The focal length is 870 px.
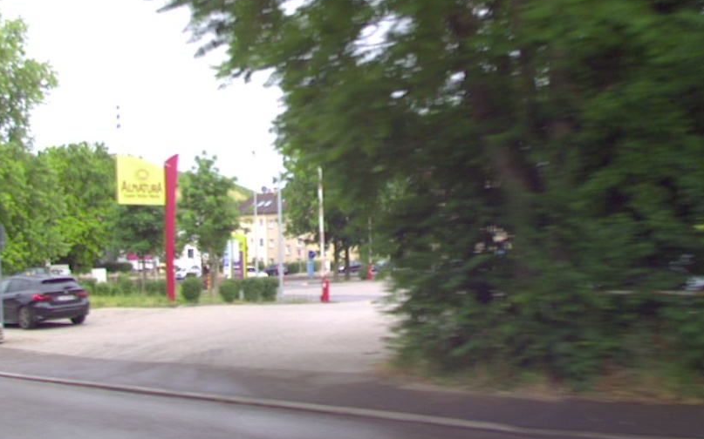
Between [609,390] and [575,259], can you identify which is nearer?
[609,390]

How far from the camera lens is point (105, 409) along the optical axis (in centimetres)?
983

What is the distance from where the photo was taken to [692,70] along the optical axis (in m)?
9.17

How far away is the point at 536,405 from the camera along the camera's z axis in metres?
8.74

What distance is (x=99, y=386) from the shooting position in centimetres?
1228

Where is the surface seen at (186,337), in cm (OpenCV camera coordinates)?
(-351, 243, 1811)

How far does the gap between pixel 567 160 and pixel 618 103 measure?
34.7 inches

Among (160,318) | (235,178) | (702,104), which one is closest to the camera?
(702,104)

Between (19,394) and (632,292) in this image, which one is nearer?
(632,292)

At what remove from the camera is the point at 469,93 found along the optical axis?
10874 mm

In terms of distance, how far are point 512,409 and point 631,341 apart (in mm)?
1537

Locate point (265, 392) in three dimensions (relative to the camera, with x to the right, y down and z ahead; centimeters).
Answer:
(-107, 209, 1060)

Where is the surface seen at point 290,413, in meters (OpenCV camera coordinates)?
(-0.68, 2.08, 9.45)

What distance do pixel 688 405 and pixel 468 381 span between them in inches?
99.9

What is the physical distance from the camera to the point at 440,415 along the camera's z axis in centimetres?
873

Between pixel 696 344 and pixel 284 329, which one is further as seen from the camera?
pixel 284 329

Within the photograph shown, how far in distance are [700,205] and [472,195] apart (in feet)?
8.44

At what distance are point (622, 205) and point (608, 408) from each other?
2467mm

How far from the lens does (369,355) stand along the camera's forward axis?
13.5m

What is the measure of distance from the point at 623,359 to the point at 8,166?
1692 inches

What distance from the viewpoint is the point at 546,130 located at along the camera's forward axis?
1061 centimetres

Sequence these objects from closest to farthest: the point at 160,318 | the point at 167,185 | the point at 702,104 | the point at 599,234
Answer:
the point at 599,234
the point at 702,104
the point at 160,318
the point at 167,185

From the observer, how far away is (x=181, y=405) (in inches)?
397
